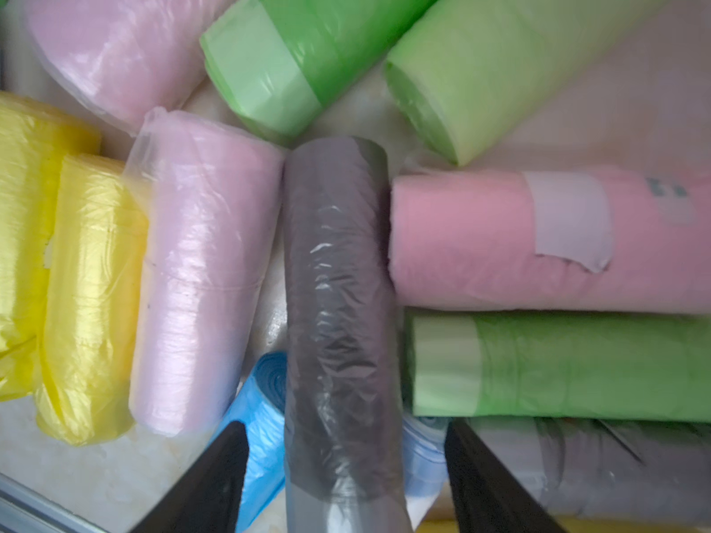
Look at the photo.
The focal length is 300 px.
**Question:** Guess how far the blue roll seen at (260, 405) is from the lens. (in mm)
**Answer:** Maybe 133 millimetres.

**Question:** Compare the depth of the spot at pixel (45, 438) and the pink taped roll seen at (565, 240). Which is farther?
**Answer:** The more distant is the spot at pixel (45, 438).

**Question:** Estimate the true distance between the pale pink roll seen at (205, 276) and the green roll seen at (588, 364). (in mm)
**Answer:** ~155 millimetres

